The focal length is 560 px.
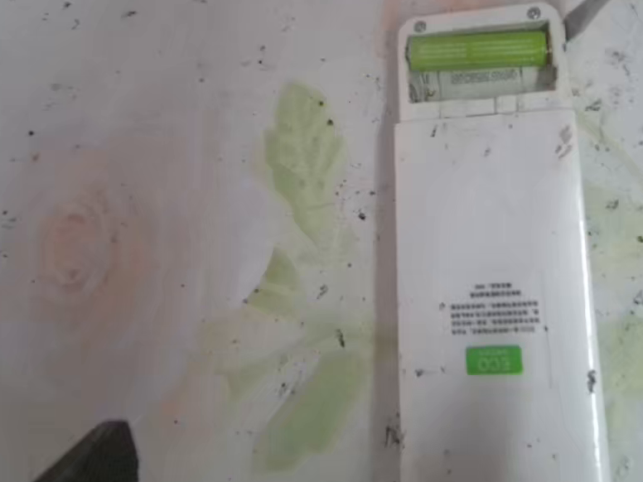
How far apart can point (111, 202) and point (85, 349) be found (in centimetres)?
4.8

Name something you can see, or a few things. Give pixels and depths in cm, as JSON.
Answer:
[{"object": "white remote", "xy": [490, 279], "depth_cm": 15.5}]

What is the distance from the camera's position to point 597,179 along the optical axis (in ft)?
0.53

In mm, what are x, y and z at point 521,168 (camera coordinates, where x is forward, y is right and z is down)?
(154, 58, -20)

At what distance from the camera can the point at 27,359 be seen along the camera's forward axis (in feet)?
0.75

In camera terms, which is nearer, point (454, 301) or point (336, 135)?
point (454, 301)

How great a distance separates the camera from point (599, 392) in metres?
0.15

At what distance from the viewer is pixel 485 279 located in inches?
6.13

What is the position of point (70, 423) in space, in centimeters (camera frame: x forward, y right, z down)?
(21.9, -8.3, 5.5)

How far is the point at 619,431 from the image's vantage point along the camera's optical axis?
0.515 feet

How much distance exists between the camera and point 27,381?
0.743 feet

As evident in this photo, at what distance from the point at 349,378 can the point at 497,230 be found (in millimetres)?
65

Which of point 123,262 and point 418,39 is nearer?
point 418,39

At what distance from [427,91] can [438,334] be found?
2.87 inches

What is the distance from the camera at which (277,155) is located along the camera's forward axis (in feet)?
0.66

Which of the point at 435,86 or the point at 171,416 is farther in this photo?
the point at 171,416

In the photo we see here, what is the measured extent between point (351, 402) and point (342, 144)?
0.08 m

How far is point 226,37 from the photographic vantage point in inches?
8.31
